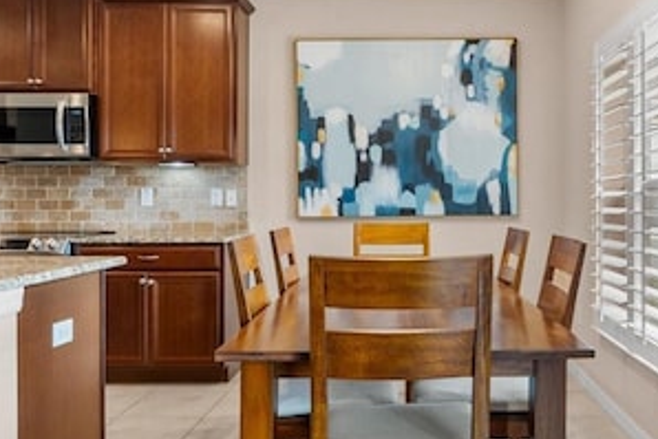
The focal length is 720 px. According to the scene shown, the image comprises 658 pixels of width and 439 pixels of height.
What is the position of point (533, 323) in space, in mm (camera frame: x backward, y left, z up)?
(-2144, -615, -309)

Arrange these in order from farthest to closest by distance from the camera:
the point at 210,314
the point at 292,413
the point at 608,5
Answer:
the point at 210,314
the point at 608,5
the point at 292,413

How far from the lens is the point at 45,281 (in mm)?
2429

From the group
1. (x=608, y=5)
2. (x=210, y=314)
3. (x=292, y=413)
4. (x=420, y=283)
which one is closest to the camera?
(x=420, y=283)

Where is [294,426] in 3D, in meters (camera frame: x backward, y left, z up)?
(-2.08, 0.09, -0.58)

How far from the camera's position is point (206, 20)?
4.53 m

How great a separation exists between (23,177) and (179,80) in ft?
4.46

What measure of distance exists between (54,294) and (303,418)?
3.27 feet

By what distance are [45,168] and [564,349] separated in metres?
4.14

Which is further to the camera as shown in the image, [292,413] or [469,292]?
[292,413]

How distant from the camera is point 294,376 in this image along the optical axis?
189 cm

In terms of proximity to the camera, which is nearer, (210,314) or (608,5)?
(608,5)

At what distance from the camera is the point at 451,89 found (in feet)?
15.5

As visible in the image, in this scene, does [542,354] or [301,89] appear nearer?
[542,354]

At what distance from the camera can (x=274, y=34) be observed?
4.86m

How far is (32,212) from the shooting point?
5.04 m

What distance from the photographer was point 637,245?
2.99 meters

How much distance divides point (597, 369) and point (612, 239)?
837 mm

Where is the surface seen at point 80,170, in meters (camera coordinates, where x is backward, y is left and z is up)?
(-5.01, 1.66, 0.34)

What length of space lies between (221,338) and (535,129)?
7.93ft

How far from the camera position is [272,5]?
16.0 ft

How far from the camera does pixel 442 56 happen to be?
15.4ft

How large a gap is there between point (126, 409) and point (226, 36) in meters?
2.25
